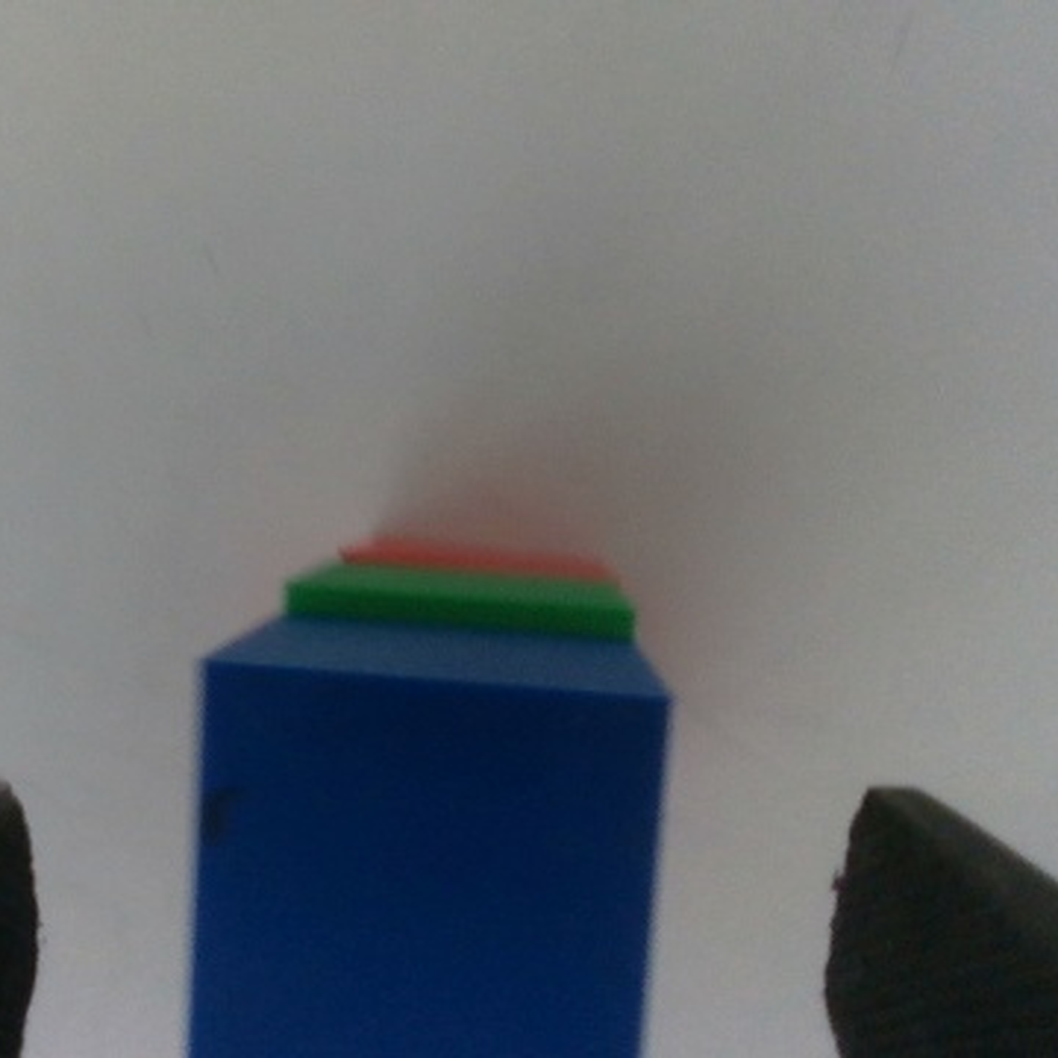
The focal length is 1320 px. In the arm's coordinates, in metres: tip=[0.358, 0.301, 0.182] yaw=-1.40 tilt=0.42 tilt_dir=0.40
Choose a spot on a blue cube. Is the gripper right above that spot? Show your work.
Blue cube: pixel (433, 759)
Going straight down, the gripper lands at: (434, 842)
Gap right in the picture ≈ 0.001 m
Gap up in the picture ≈ 0.009 m
Picture right, in the arm's axes = (cos(yaw), sin(yaw)) = (cos(-1.40), sin(-1.40)) = (0.170, -0.985)
Picture up, in the arm's axes = (-sin(yaw), cos(yaw)) = (0.985, 0.170)
Move = gap right * picture right + gap up * picture up = 0.001 * (0.170, -0.985) + 0.009 * (0.985, 0.170) = (0.009, 0.001) m
Goal = tip + move = (0.358, 0.301) + (0.009, 0.001) = (0.367, 0.302) m
Length of the move = sqrt(0.009^2 + 0.001^2) = 0.009 m
Lined up (within 0.02 m)? 0.009 < 0.02, so yes
